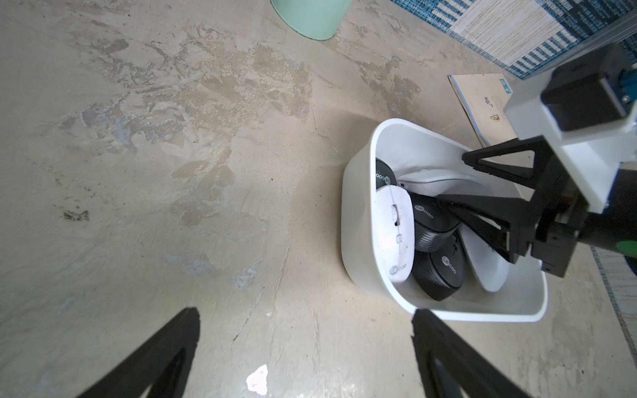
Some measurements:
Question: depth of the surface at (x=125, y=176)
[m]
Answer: 0.165 m or so.

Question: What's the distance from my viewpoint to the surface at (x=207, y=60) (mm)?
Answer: It's roughly 223 mm from the lens.

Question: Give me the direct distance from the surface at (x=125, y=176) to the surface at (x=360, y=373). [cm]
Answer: Around 24.4 cm, point to point.

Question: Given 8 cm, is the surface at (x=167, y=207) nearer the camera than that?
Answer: No.

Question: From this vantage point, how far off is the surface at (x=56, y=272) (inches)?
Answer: Somewhere near 5.4 in.

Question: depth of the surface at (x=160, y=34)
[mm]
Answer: It's about 210 mm away.

